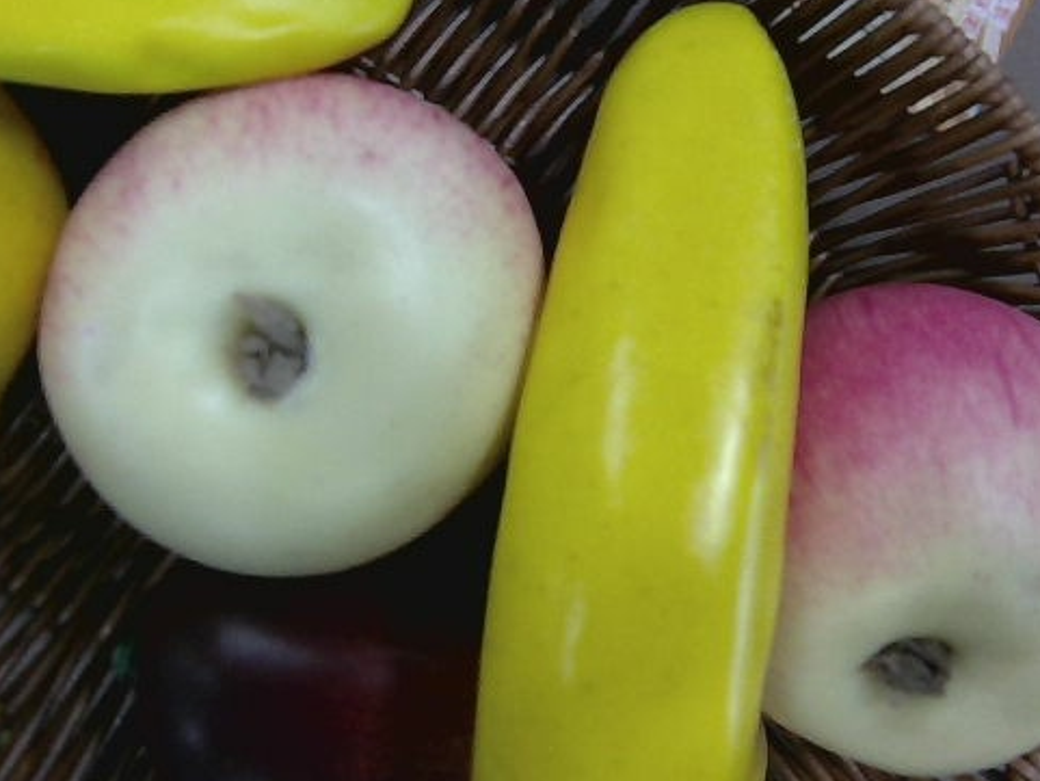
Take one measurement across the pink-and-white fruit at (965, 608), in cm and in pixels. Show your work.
Real span ≈ 7.7 cm
Endpoints: (948, 774), (999, 303)
Apparent span = √((999 - 948)² + (774 - 303)²) = 474 px
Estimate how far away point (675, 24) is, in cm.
16.9
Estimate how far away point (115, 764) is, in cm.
19.5
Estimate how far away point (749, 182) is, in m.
0.15
